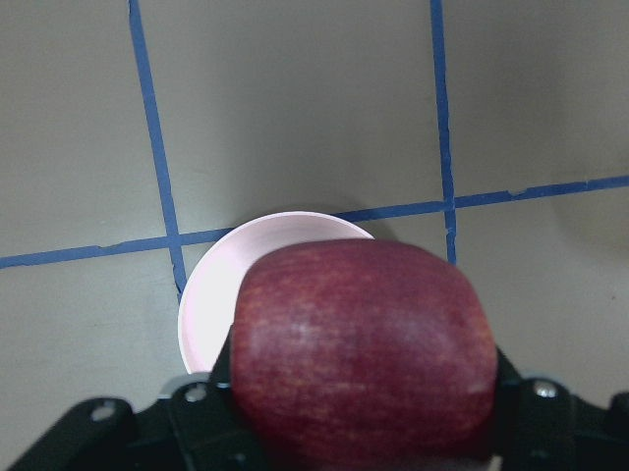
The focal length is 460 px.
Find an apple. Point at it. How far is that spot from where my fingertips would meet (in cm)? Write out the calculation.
Where the fingertips would meet: at (355, 345), depth: about 15.9 cm
Apple: at (364, 347), depth: about 10.7 cm
Ahead = object depth - fingertip depth = 10.7 - 15.9 = -5.2 cm
Right of the fingertips: about -0.2 cm
Down from the fingertips: about -1.2 cm
Total distance = sqrt(ahead^2 + right^2 + down^2) = sqrt((-5.2)^2 + (-0.2)^2 + (-1.2)^2) = 5.3 cm
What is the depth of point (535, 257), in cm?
42.1
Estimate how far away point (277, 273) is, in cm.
12.7
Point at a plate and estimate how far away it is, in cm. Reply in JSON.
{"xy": [210, 293], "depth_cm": 39.0}
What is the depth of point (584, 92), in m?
0.400
